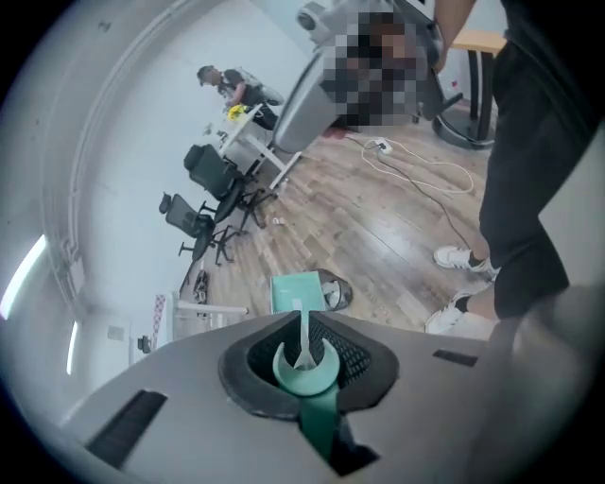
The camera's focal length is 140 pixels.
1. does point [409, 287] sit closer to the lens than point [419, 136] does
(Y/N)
Y
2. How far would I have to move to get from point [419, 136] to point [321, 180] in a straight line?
About 967 mm.
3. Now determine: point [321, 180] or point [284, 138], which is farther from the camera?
It would be point [321, 180].
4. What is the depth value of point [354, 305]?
Point [354, 305] sits about 778 mm away.
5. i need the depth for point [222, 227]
Depth: 2378 mm.
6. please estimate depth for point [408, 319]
Its depth is about 585 mm.
